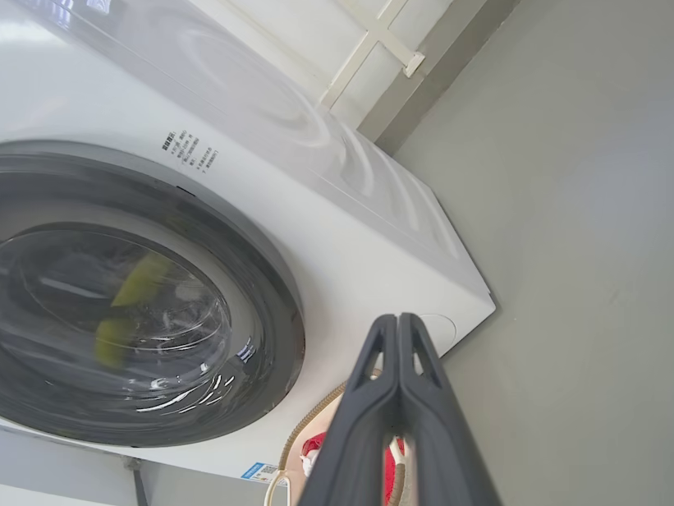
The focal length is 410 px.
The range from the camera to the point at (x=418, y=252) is 19.9in.
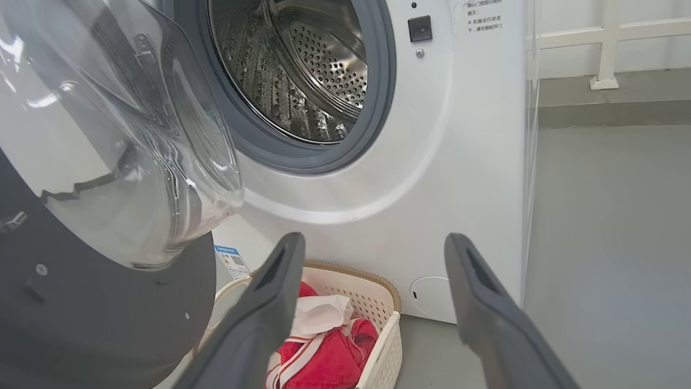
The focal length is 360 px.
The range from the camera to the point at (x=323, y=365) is 18.8in.
